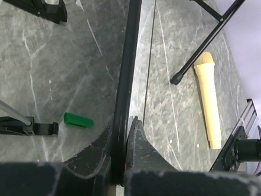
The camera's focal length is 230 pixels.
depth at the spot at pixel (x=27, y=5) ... 27.0 cm.
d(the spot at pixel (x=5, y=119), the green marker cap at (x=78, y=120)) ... 9.6 cm.
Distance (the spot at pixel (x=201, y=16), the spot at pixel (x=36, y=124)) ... 58.8 cm.
